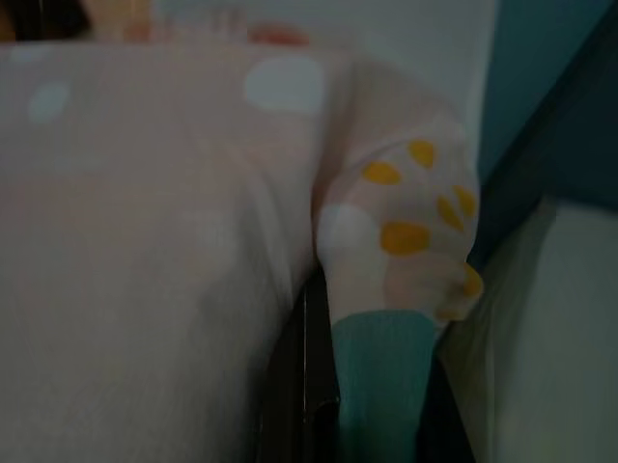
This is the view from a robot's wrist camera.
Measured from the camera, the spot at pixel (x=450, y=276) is 89 mm away.
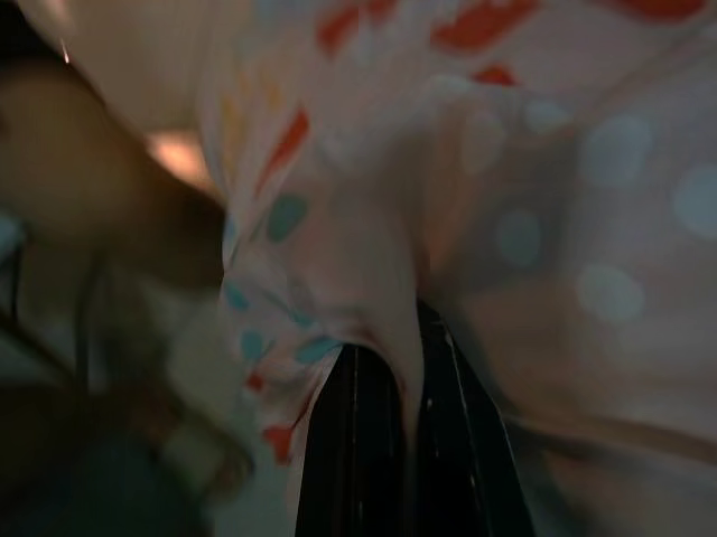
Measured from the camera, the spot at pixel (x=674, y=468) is 74 mm away.
